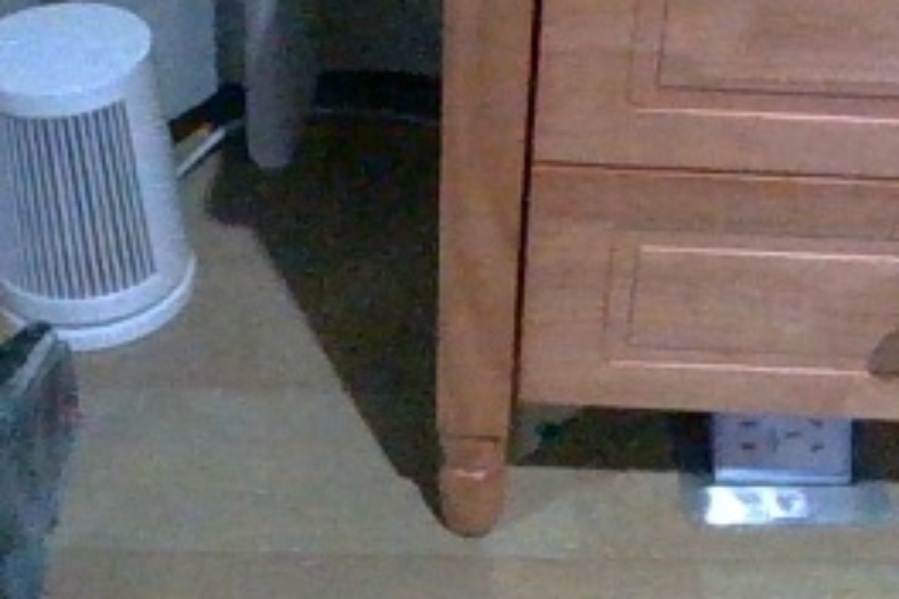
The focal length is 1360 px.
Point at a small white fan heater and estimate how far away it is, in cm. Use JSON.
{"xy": [76, 165], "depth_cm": 82.5}
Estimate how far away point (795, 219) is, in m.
0.611
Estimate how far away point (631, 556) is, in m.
0.722
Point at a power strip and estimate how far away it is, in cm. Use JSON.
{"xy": [781, 457], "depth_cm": 76.6}
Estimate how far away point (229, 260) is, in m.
0.929
